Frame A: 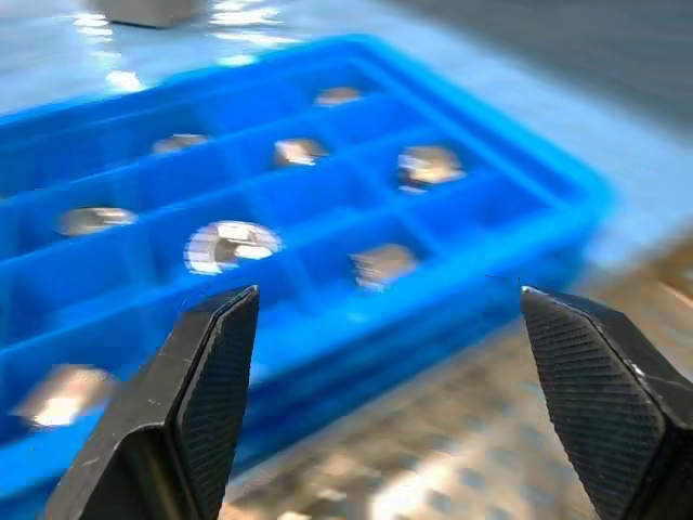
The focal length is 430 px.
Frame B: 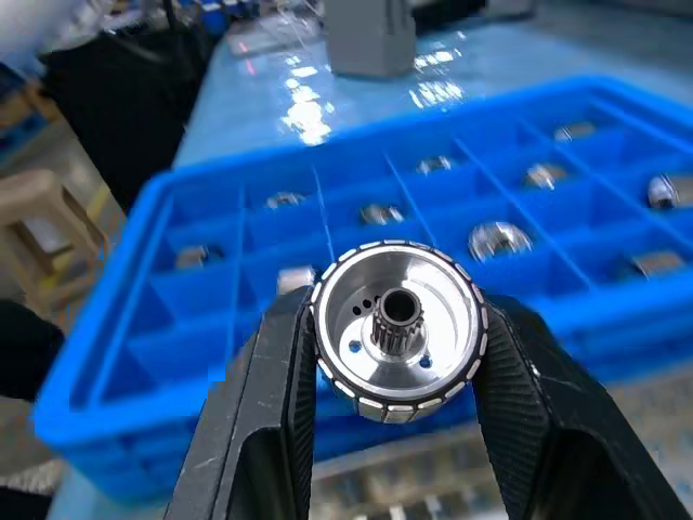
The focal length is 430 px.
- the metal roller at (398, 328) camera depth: 8 cm
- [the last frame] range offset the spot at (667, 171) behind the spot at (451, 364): 15 cm
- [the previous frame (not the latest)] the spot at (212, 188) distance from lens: 23 cm
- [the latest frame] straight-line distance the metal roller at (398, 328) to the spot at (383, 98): 47 cm
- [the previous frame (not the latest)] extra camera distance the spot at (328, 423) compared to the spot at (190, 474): 9 cm
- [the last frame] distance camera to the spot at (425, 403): 8 cm
